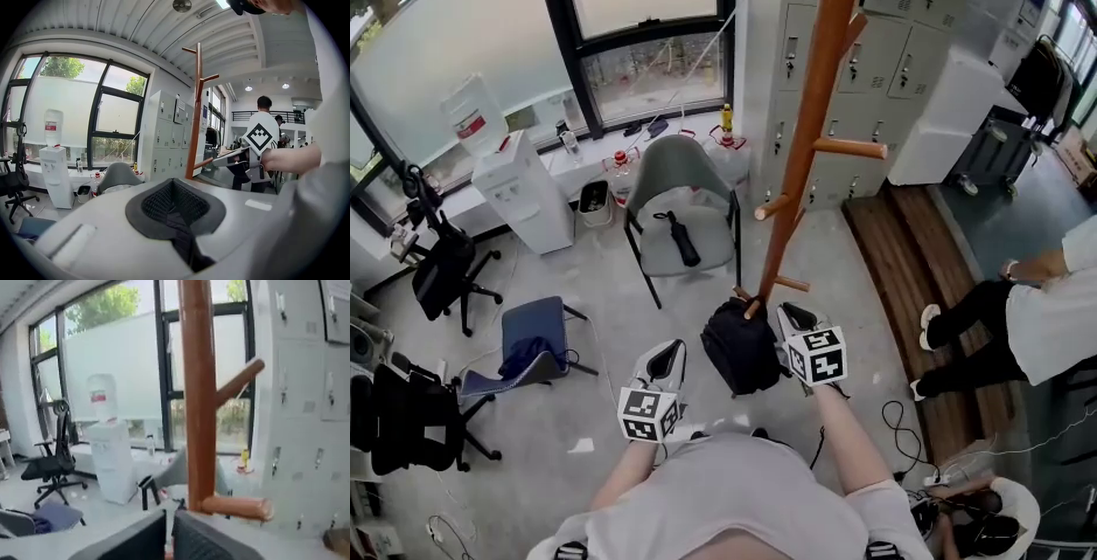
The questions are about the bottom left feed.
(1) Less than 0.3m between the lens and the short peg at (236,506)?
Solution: yes
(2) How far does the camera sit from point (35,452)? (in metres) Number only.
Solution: 2.58
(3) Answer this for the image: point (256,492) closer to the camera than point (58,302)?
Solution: yes
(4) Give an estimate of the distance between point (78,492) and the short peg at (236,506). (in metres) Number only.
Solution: 2.35
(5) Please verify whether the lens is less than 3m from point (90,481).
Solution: yes
